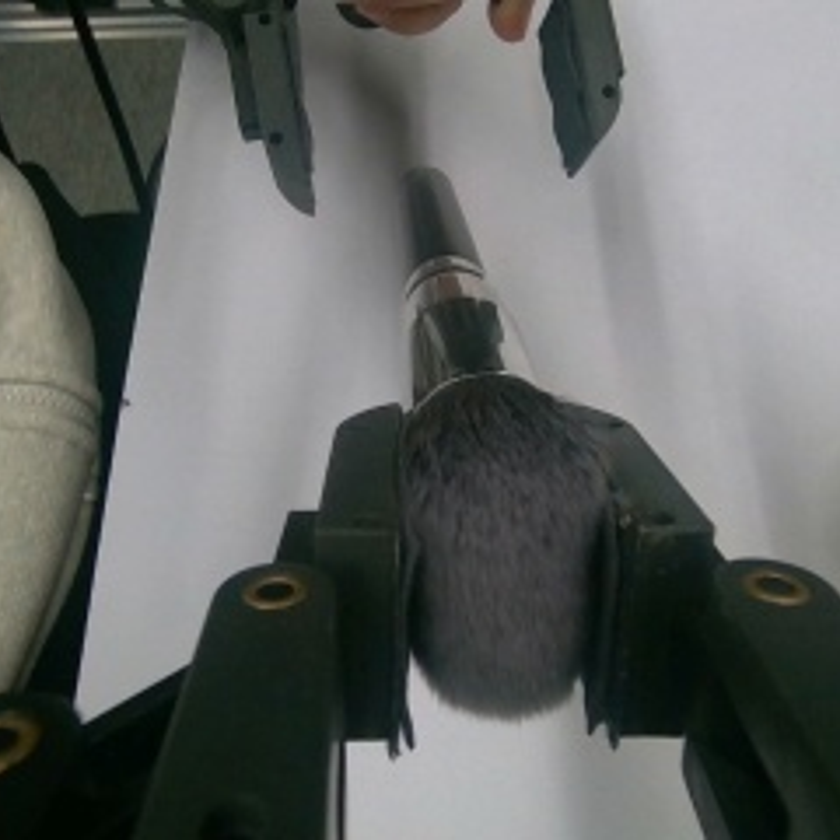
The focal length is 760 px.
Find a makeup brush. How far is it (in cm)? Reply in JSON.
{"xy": [502, 463], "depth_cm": 8.0}
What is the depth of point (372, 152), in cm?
29.6
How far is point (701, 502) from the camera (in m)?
0.237
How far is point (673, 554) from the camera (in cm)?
7.1
